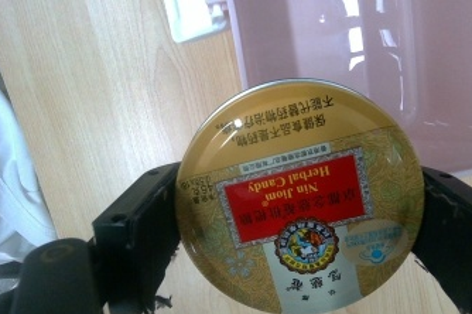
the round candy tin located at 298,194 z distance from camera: 3.2 inches
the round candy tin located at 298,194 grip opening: 2.6 inches
